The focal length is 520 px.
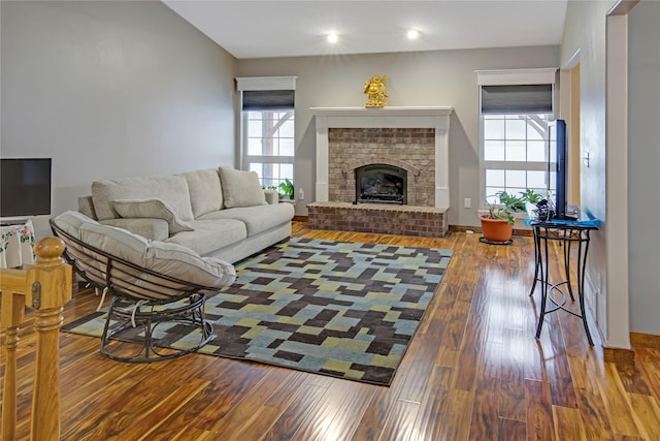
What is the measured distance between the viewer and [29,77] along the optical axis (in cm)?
458

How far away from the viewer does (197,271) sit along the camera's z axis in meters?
2.97

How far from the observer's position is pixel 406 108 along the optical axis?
7.23 metres

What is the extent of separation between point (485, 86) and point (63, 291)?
6637 millimetres

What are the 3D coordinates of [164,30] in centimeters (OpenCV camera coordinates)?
(-202, -231, 636)

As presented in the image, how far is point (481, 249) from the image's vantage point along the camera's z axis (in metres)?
6.23

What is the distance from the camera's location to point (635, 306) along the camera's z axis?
10.3 ft

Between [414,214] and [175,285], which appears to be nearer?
[175,285]

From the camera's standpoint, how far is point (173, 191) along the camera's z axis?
5387 mm

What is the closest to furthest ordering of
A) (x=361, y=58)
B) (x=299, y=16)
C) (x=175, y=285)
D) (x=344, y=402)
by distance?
1. (x=344, y=402)
2. (x=175, y=285)
3. (x=299, y=16)
4. (x=361, y=58)

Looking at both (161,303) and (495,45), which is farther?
(495,45)

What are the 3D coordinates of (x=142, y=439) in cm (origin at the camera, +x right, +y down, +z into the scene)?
(-78, 91, 218)

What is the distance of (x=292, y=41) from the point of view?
736 cm

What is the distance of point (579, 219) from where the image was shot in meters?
3.86

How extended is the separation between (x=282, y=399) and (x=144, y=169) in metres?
4.35

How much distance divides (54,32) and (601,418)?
5.20 metres

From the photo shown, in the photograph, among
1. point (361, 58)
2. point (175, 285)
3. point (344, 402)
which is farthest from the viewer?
point (361, 58)

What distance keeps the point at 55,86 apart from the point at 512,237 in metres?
5.63

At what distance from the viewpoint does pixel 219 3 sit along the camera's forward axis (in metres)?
6.22

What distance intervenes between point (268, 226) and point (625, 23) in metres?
3.93

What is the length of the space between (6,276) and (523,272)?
15.0ft

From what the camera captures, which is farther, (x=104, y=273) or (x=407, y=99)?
(x=407, y=99)

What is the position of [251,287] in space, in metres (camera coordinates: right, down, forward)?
(-0.68, 0.58, 4.50)
